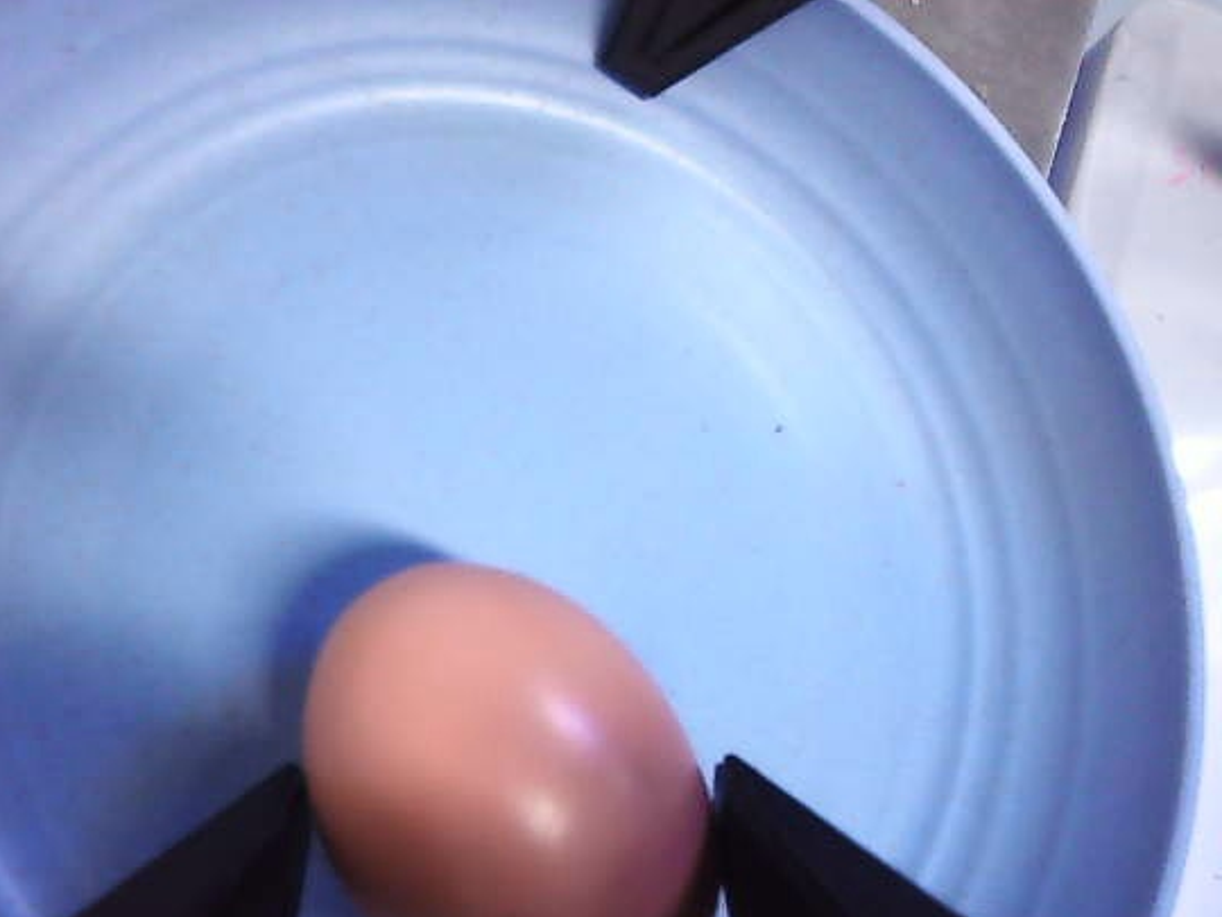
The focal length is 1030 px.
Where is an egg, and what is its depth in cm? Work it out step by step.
Position in the image: (510, 800)
Opposite edges: (354, 898), (668, 709)
Size in pixels = sqrt((668 - 354)^2 + (898 - 709)^2) = 366 px
True size ≈ 3.9 cm
Distance from the camera = focal length * true size / size in pixels = 1030 * 3.9 / 366 = 11.0 cm
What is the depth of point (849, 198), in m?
0.181
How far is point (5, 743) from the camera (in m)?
0.133
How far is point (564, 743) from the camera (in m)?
0.103
